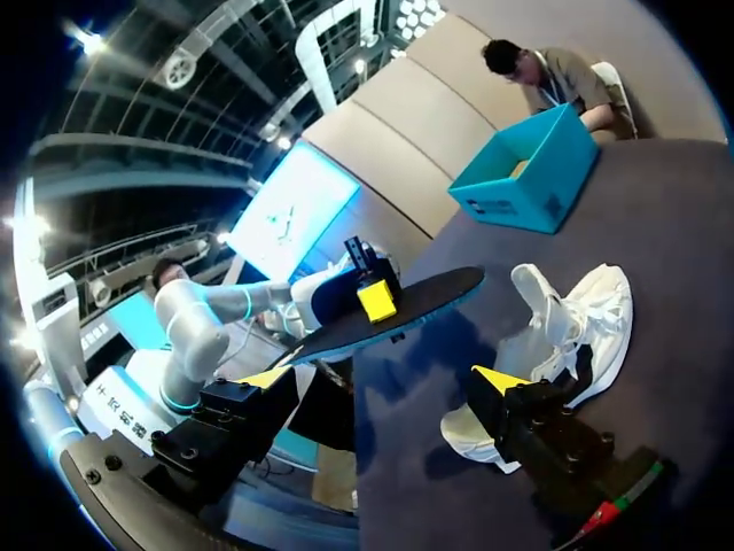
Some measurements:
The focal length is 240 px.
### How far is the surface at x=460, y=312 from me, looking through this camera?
518 mm

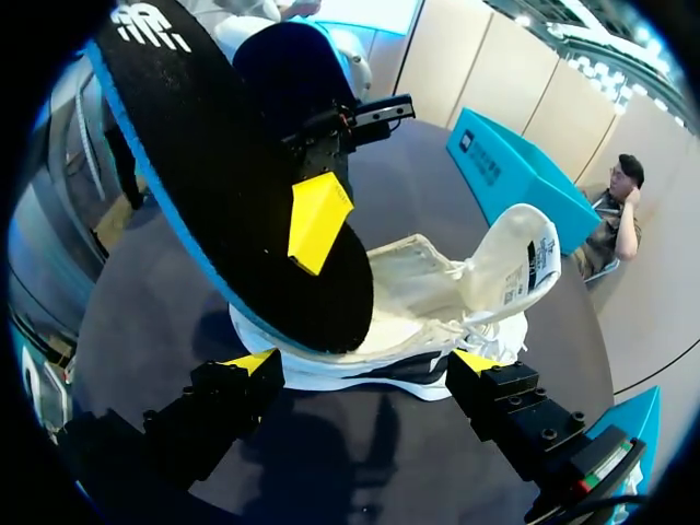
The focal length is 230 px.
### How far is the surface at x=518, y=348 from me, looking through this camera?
197 mm

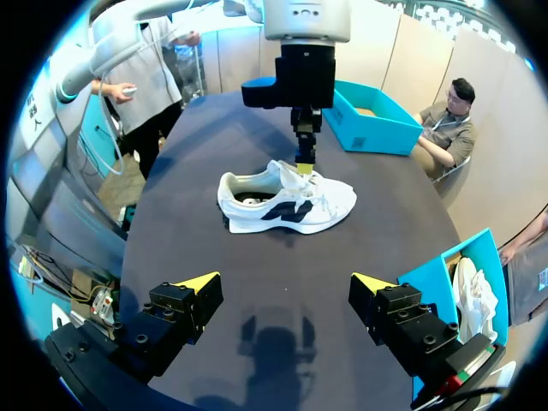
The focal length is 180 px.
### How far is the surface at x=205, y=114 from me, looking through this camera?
654 mm

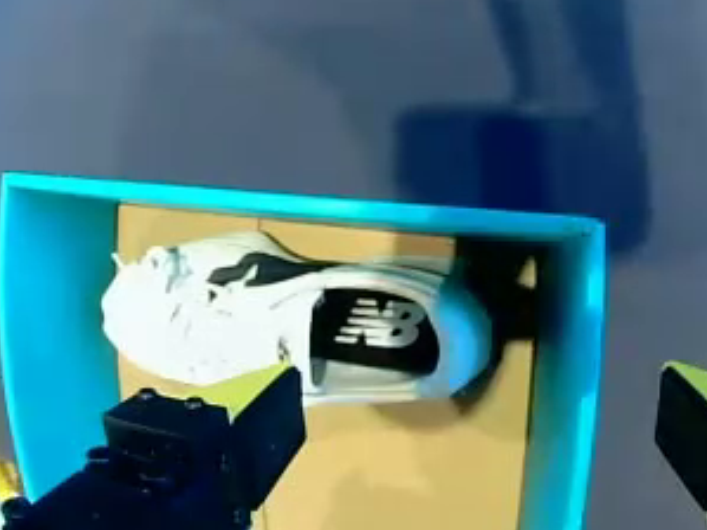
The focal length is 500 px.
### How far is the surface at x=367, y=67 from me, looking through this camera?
362 mm

